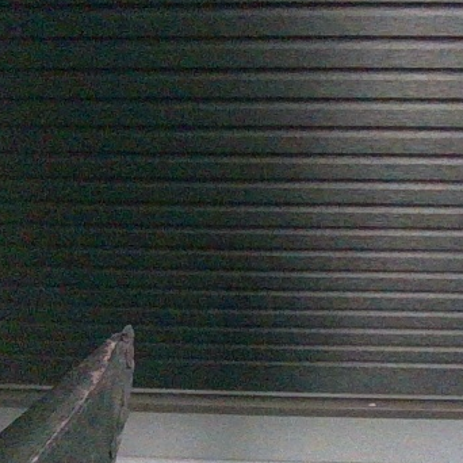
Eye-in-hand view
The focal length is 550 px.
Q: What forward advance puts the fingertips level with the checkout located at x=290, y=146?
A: That'd be 12.6 in.
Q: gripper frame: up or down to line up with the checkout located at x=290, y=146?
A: It's down.
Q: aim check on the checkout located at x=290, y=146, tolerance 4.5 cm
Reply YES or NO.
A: NO
